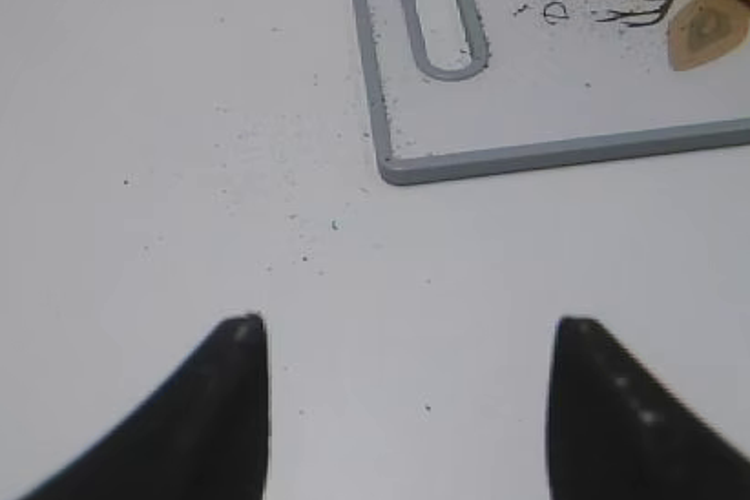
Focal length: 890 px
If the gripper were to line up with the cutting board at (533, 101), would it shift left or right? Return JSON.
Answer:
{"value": "right"}
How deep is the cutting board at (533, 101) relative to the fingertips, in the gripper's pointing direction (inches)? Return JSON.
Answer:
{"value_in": 13}
